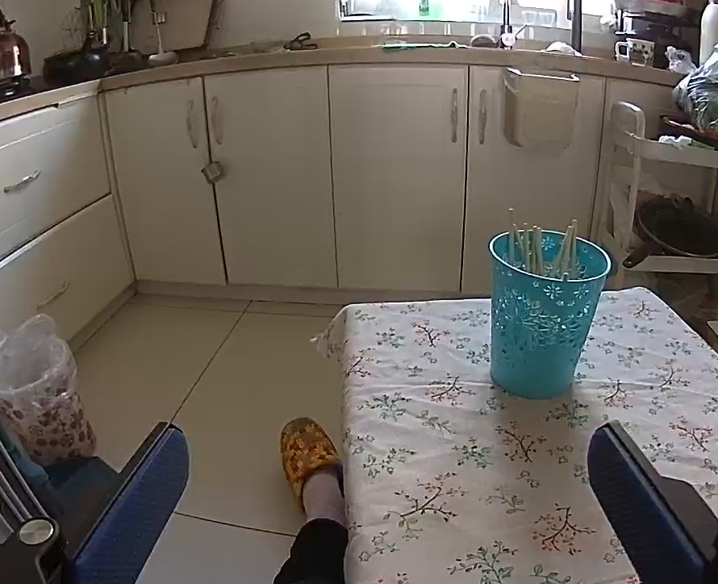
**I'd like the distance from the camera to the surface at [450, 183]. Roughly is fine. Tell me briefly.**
The distance between the lens and the surface at [450, 183] is 4 ft.

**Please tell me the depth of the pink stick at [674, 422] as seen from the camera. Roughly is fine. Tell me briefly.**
I don't see the pink stick anywhere in the frame.

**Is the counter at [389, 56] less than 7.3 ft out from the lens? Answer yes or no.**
yes

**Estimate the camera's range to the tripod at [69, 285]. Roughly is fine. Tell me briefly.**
I can't answer that: there isn't a tripod in the photo.

